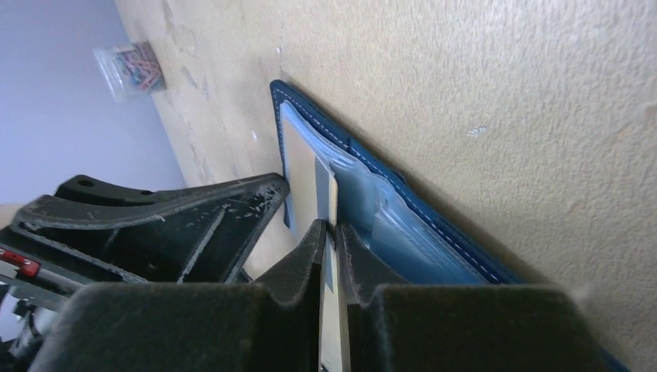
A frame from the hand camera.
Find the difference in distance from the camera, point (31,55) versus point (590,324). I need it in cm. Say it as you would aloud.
thirty-nine centimetres
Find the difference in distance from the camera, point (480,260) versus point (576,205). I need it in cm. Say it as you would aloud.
two centimetres
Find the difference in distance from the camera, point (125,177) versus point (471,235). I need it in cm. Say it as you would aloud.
forty-eight centimetres
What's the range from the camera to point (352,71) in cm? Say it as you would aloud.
twelve centimetres
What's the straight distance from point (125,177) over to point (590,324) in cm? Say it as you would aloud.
sixty-seven centimetres
